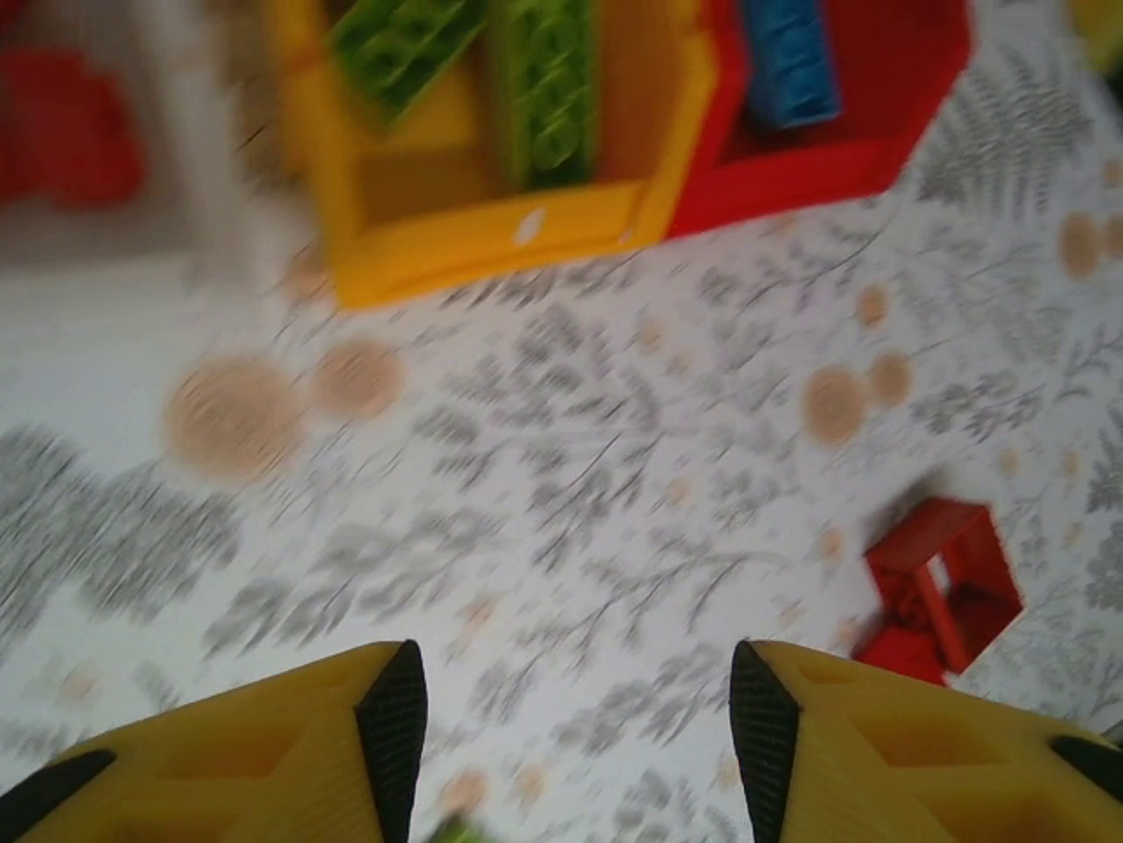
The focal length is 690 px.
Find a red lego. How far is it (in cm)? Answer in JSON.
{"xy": [965, 580], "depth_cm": 36.5}
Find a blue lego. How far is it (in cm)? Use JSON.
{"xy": [793, 92], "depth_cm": 28.3}
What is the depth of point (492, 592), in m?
0.262
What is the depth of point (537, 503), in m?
0.269
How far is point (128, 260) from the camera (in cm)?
17.2
